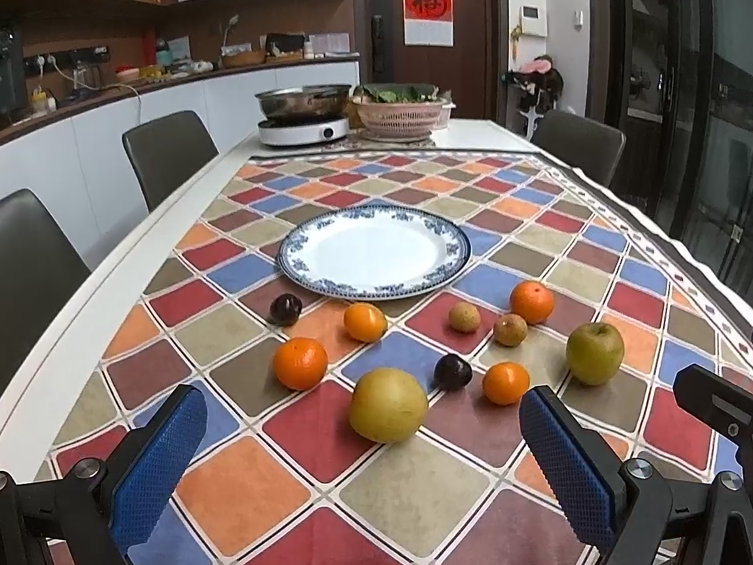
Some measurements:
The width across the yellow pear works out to 4.5 centimeters.
